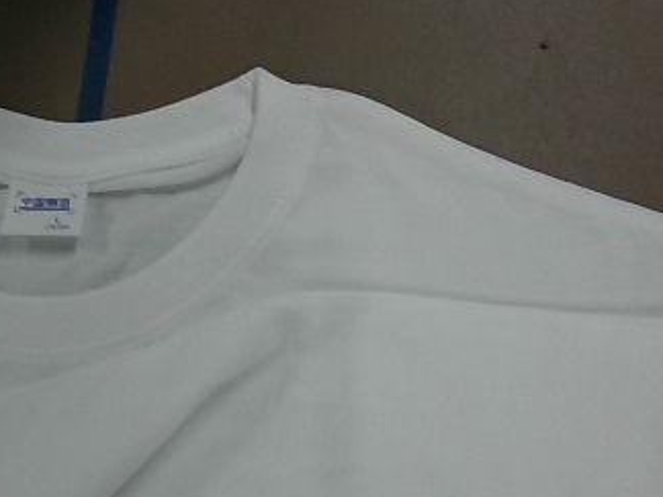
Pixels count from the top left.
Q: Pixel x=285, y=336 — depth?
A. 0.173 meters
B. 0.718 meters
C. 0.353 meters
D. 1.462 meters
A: C
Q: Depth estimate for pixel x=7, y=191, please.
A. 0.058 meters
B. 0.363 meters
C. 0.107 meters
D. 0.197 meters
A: B
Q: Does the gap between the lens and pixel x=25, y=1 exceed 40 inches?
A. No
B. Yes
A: A
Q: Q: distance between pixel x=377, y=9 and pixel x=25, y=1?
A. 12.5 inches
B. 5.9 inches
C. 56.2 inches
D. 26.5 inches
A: B
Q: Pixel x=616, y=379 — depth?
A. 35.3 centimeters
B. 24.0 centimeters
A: A
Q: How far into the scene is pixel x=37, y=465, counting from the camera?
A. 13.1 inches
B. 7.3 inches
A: A
